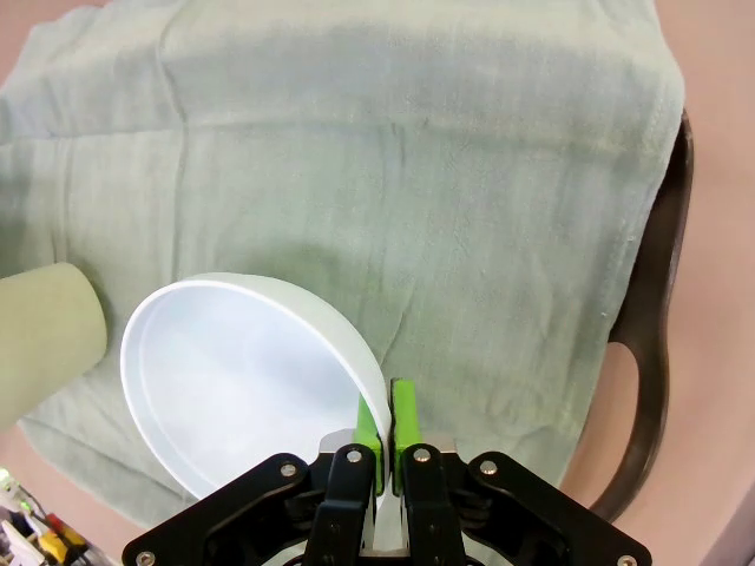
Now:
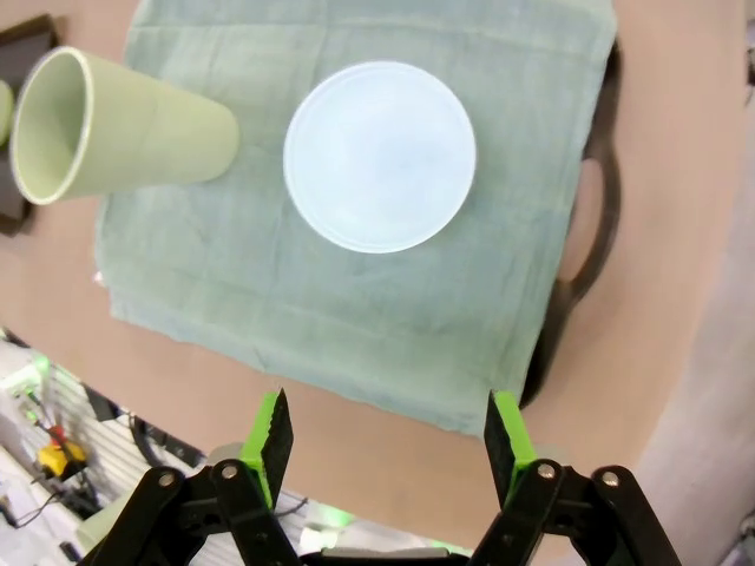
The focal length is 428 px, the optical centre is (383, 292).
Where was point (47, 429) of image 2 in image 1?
[42, 519]
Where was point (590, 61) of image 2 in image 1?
[635, 165]
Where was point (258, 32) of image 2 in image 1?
[107, 147]
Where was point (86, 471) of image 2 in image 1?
[87, 555]
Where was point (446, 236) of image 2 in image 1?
hidden
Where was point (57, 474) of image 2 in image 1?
[59, 561]
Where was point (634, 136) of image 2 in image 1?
[695, 278]
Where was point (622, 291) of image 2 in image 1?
[651, 492]
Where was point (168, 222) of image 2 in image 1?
[71, 393]
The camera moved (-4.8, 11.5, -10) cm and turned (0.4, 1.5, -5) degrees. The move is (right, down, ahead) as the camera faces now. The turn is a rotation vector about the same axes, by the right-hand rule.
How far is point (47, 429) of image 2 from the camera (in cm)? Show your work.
Match in image 1: (42, 519)
Lens distortion: too large to triangulate
Estimated depth: about 63.4 cm
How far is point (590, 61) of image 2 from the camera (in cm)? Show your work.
Match in image 1: (635, 165)
Lens distortion: too large to triangulate
Estimated depth: about 22.7 cm
